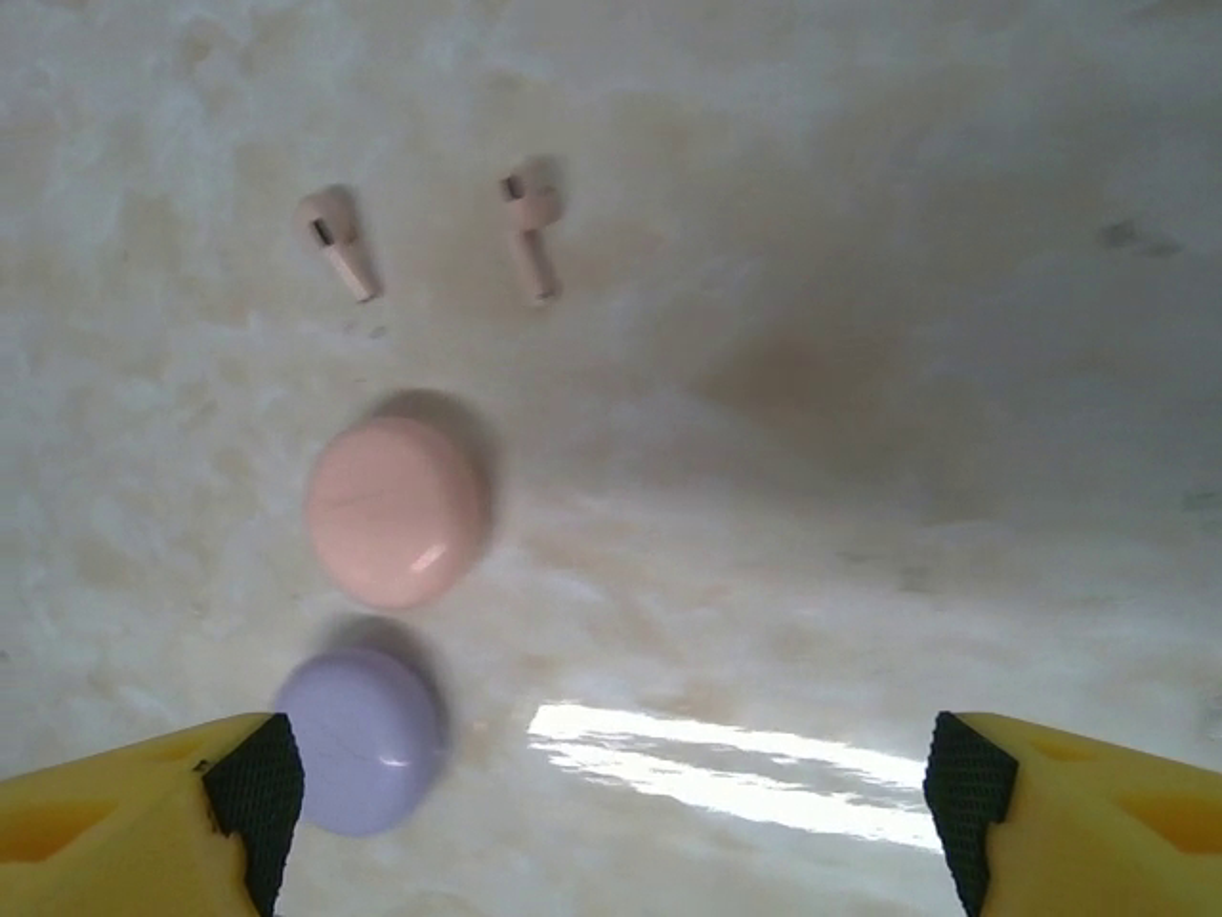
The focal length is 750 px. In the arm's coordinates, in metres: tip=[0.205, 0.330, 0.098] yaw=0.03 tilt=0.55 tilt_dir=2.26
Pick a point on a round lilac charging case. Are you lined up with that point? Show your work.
Round lilac charging case: at (363, 711)
Where the gripper would land: (746, 608)
Error right in the image ≈ -0.095 m
Error up in the image ≈ -0.030 m
Image right, in the arm's axes = (cos(yaw), sin(yaw)) = (cos(0.03), sin(0.03)) = (1.000, 0.030)
Image up, in the arm's axes = (-sin(yaw), cos(yaw)) = (-0.030, 1.000)
Move = error right × image right + error up × image up = -0.095 × (1.000, 0.030) + (-0.030) × (-0.030, 1.000) = (-0.094, -0.033) m
Goal = tip + move = (0.205, 0.330) + (-0.094, -0.033) = (0.111, 0.297) m
Distance to move = √((-0.094)² + (-0.033)²) = 0.100 m
Lined up (within 0.02 m)? 0.100 ≥ 0.02, so no
